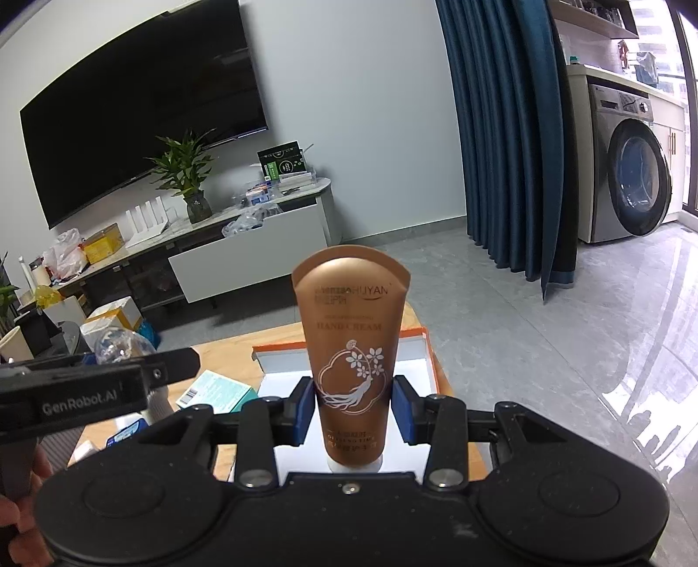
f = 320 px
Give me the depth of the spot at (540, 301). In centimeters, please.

It's roughly 108.0 cm from the lens.

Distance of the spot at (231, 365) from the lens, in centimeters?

Close to 48.0 cm.

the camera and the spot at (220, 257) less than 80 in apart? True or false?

True

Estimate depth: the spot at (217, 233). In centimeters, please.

Maybe 119.3 cm.

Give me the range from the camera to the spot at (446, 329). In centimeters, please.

Estimated at 107.0 cm.

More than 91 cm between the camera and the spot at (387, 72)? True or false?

True

